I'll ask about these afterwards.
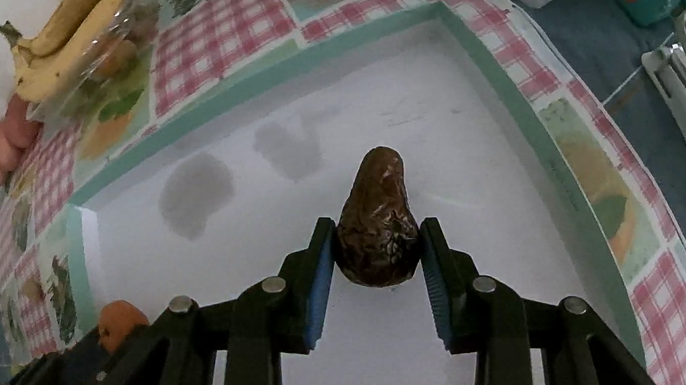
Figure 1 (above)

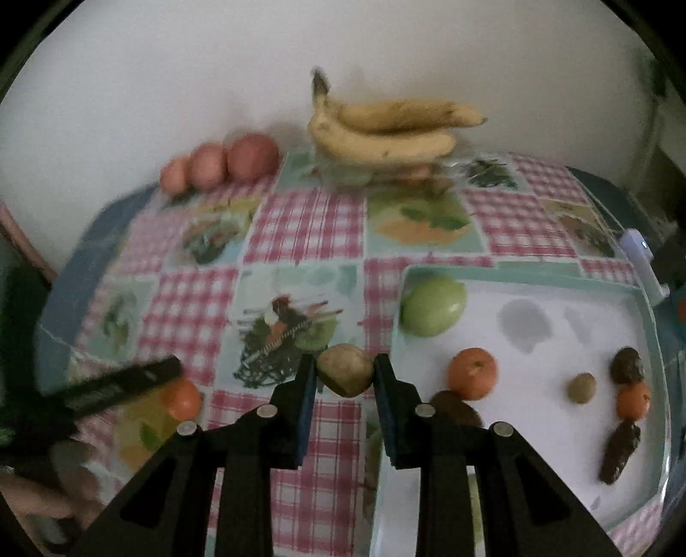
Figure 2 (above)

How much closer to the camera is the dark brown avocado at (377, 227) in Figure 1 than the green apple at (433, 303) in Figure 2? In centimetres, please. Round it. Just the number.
6
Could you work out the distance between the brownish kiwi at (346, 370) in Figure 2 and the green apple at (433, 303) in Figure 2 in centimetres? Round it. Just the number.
9
